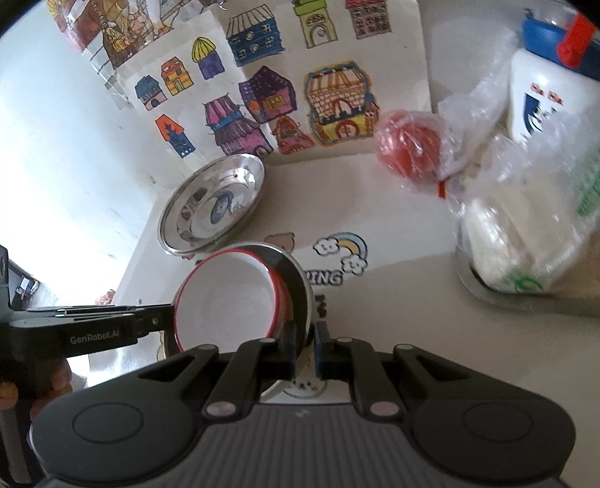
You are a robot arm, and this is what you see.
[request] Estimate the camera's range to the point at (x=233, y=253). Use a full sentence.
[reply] The point at (x=233, y=253) sits 18.9 cm from the camera.
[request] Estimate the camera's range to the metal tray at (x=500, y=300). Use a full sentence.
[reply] The metal tray at (x=500, y=300) sits 17.2 cm from the camera.
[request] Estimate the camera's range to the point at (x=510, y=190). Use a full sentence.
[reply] The point at (x=510, y=190) sits 14.8 cm from the camera.
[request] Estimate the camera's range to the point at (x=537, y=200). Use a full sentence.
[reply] The point at (x=537, y=200) sits 12.8 cm from the camera.
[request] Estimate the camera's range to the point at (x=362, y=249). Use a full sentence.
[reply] The point at (x=362, y=249) sits 26.6 cm from the camera.
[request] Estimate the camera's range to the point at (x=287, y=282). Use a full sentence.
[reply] The point at (x=287, y=282) sits 18.3 cm from the camera.
